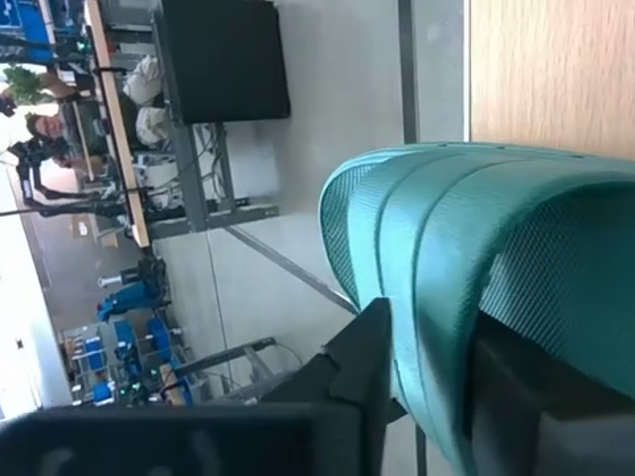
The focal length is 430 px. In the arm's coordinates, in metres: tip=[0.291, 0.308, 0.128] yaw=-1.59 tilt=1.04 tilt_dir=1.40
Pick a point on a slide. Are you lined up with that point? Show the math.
Slide: pixel (589, 277)
Where the gripper would land, going straight down: (502, 297)
Error right in the picture ≈ 0.020 m
Error up in the picture ≈ 0.009 m
Picture right, in the arm's axes = (cos(yaw), sin(yaw)) = (cos(-1.59), sin(-1.59)) = (-0.019, -1.000)
Picture up, in the arm's axes = (-sin(yaw), cos(yaw)) = (1.000, -0.019)
Move = error right × picture right + error up × picture up = 0.020 × (-0.019, -1.000) + 0.009 × (1.000, -0.019) = (0.009, -0.020) m
Target = tip + move = (0.291, 0.308) + (0.009, -0.020) = (0.300, 0.288) m
Distance to move = √(0.009² + (-0.020)²) = 0.022 m
Lined up (within 0.02 m)? 0.022 ≥ 0.02, so no
